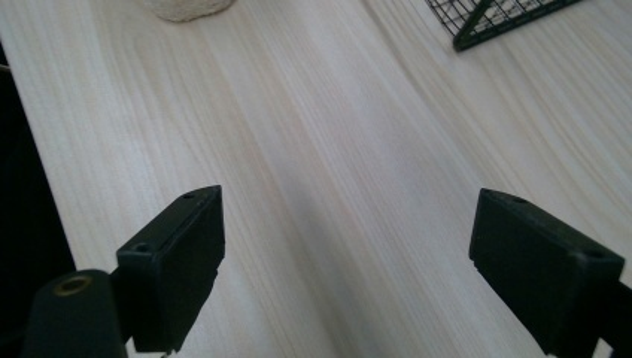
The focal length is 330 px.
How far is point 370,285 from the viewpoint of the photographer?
0.16 metres

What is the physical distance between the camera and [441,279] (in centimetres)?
16.5

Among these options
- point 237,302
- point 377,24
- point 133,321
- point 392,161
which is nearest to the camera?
point 133,321

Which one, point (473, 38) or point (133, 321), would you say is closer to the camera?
point (133, 321)

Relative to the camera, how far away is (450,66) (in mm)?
195

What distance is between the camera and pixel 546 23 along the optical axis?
8.06 inches

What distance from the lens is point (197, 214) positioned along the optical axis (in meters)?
0.08

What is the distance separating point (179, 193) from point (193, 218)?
0.10 meters

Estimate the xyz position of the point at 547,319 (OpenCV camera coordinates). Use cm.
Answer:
(5.0, 3.0, 6.9)

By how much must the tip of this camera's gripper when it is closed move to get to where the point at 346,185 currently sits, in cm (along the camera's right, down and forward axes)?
(0.8, -0.3, 6.3)

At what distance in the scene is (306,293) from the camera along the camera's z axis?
0.16 meters

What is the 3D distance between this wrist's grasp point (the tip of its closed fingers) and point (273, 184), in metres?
0.07

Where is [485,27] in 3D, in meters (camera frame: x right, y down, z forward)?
(0.106, -0.094, 0.201)

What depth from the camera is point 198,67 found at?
0.619ft

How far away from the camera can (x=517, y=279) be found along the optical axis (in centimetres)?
7.8

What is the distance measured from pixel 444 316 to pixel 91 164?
0.657ft

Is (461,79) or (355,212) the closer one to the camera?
(355,212)

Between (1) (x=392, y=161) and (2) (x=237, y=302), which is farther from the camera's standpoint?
(1) (x=392, y=161)

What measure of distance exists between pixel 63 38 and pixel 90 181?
0.09m

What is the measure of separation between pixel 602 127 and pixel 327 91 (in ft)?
0.54

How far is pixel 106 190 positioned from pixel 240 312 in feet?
0.31

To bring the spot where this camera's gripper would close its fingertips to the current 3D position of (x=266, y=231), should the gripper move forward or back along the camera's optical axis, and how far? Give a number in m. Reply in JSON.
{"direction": "forward", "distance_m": 0.055}

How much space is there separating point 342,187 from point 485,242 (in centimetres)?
9.2

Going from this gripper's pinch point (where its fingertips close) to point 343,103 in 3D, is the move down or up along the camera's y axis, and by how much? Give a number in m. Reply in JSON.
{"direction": "up", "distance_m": 0.050}

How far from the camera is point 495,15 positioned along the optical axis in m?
0.20

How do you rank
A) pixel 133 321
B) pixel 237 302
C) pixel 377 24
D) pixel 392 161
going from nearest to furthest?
pixel 133 321
pixel 237 302
pixel 392 161
pixel 377 24

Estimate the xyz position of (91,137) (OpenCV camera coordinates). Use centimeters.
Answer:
(-12.2, -2.2, 17.6)
